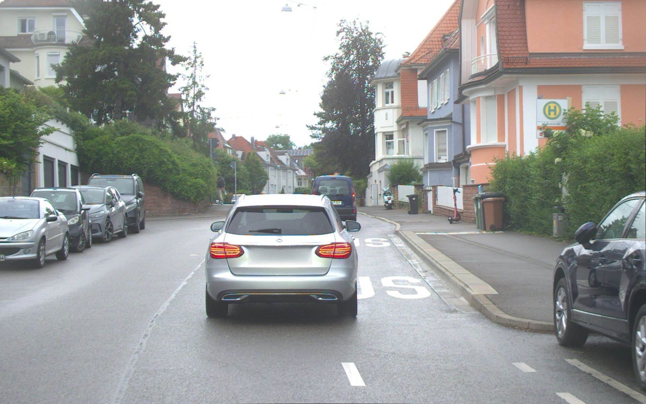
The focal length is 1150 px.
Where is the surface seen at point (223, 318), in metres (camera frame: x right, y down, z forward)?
(-1.05, 1.31, 12.52)

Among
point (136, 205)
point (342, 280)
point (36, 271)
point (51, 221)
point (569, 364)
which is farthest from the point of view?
point (136, 205)

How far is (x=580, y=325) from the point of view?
425 inches

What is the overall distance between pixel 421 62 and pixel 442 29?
3.90 metres

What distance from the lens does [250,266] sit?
12.3m

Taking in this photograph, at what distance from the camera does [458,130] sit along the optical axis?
5792 centimetres

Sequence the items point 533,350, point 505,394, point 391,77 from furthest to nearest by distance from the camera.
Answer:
1. point 391,77
2. point 533,350
3. point 505,394

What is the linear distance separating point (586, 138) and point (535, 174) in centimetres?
561

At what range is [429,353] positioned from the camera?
1071 cm

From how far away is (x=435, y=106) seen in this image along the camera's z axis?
236 ft

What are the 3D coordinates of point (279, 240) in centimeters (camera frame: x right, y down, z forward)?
(-45, 45, 1234)

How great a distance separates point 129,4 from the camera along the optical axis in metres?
60.0

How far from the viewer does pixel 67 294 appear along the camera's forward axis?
55.6 feet

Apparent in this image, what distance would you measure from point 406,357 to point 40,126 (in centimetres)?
3159

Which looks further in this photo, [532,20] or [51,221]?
[532,20]

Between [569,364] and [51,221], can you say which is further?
[51,221]

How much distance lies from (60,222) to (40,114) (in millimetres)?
18254

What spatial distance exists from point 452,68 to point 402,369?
170 ft

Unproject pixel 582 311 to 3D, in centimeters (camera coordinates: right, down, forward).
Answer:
(242, 104, 1063)

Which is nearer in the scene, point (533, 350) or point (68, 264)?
point (533, 350)

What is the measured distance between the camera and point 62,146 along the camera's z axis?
46938mm

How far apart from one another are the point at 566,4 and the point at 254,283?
1281 inches

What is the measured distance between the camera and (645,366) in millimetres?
8680
